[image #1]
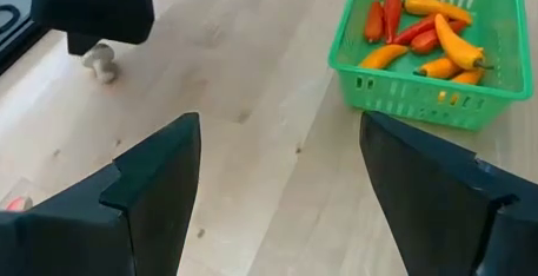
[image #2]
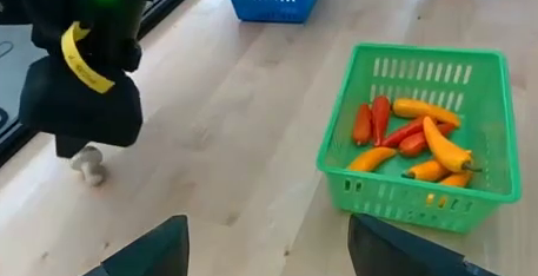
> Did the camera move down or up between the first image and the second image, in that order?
Up.
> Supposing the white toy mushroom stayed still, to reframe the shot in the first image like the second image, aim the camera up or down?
Up.
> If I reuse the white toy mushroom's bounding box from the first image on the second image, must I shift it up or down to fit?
Down.
